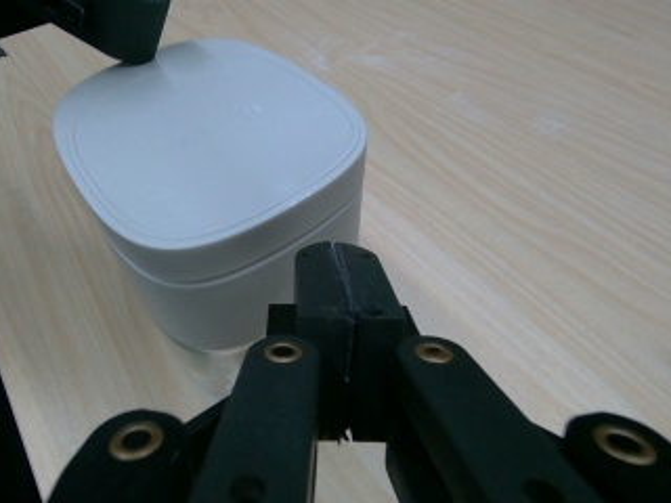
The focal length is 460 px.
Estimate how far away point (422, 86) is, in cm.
32.7
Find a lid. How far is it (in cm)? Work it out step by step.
Pixel: (210, 141)
Edges: (94, 208), (330, 90)
Size in pixels = √((330 − 94)² + (208 − 90)²) = 264 px
Actual size ≈ 7.2 cm
Distance = focal length × actual size / size in pixels = 460 × 7.2 / 264 = 12.5 cm
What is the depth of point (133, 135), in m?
0.123
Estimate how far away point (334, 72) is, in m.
0.343
